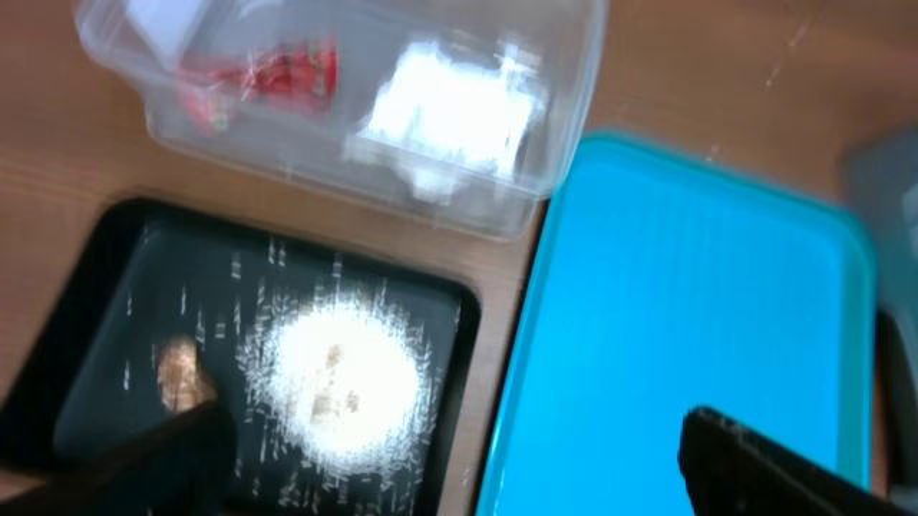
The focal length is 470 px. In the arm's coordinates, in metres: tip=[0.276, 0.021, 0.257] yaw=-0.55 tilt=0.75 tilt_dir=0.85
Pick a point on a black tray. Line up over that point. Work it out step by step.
Black tray: pixel (180, 270)
Going straight down, the gripper lands at: (402, 403)
Gap right in the image ≈ -0.169 m
Gap up in the image ≈ 0.094 m
Image right, in the arm's axes = (cos(yaw), sin(yaw)) = (cos(-0.55), sin(-0.55)) = (0.853, -0.523)
Image up, in the arm's axes = (-sin(yaw), cos(yaw)) = (0.523, 0.853)
Move = gap right · image right + gap up · image up = -0.169 · (0.853, -0.523) + 0.094 · (0.523, 0.853) = (-0.095, 0.169) m
New position = tip + move = (0.276, 0.021) + (-0.095, 0.169) = (0.181, 0.190) m
Distance to move = √((-0.095)² + 0.169²) = 0.194 m
Lined up before moving (within 0.02 m)? 0.194 ≥ 0.02, so no
